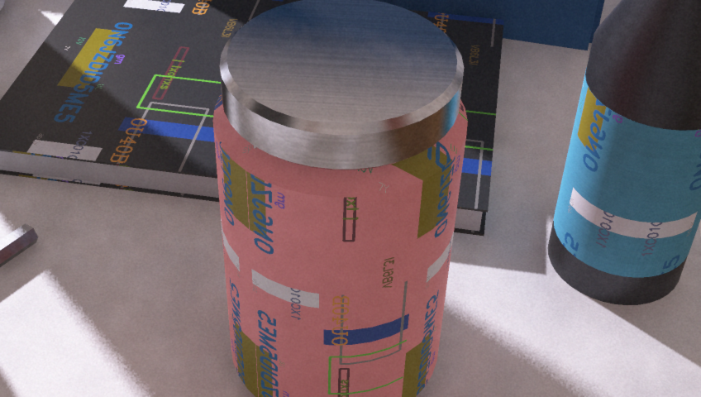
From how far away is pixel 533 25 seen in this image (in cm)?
50.4

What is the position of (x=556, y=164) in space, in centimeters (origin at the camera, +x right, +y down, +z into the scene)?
(9.1, -1.5, 43.5)

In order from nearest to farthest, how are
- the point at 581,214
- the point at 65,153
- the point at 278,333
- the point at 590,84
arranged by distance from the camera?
the point at 278,333 < the point at 590,84 < the point at 581,214 < the point at 65,153

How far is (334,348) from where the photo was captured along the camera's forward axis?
29.5 centimetres

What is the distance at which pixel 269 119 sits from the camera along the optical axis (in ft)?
0.819

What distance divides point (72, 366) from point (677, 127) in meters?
0.219

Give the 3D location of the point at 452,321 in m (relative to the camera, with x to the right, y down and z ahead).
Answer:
(0.038, 0.045, 0.364)

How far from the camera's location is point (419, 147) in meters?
0.258

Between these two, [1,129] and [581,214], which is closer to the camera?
[581,214]

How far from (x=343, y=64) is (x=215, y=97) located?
0.610ft

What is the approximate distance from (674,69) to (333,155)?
0.123 metres

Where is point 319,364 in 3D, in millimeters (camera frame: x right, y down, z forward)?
(-9, 50, 300)

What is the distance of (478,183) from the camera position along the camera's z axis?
402 millimetres

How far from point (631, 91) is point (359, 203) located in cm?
11.1

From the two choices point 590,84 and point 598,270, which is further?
point 598,270

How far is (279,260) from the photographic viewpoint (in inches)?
10.86

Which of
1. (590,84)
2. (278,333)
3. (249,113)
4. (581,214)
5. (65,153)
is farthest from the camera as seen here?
(65,153)

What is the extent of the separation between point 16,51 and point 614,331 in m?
0.317

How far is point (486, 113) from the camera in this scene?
43.8cm

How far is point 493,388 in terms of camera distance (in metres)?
0.341

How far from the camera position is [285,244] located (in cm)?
27.1

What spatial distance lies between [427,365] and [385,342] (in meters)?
0.034
